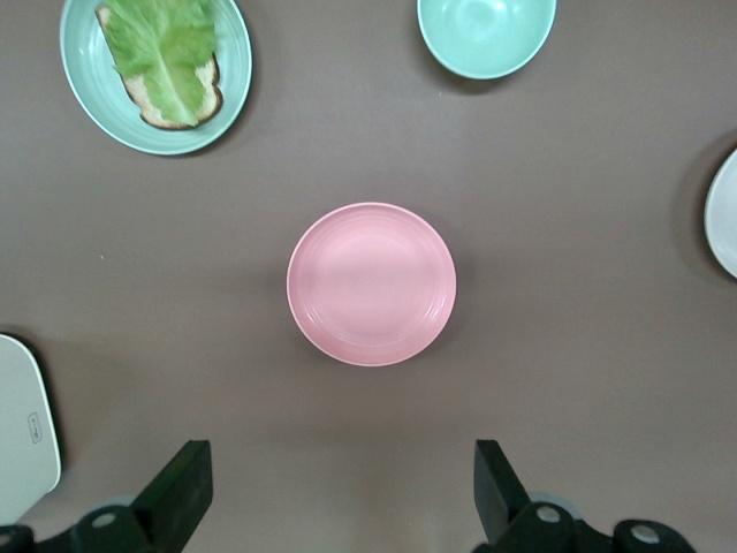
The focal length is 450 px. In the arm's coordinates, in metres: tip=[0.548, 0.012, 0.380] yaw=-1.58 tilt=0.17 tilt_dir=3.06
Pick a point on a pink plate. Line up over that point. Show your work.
Pink plate: at (371, 285)
Going straight down, the gripper lands at: (367, 251)
Offset right in the image ≈ 0.004 m
Offset up in the image ≈ -0.042 m
Image right, in the arm's axes = (cos(yaw), sin(yaw)) = (cos(-1.58), sin(-1.58)) = (-0.009, -1.000)
Image up, in the arm's axes = (-sin(yaw), cos(yaw)) = (1.000, -0.009)
Move = offset right × image right + offset up × image up = 0.004 × (-0.009, -1.000) + (-0.042) × (1.000, -0.009) = (-0.042, -0.004) m
Goal = tip + move = (0.548, 0.012) + (-0.042, -0.004) = (0.506, 0.008) m
Length of the move = √((-0.042)² + (-0.004)²) = 0.042 m
Lined up before the move (within 0.02 m)? 0.042 ≥ 0.02, so no
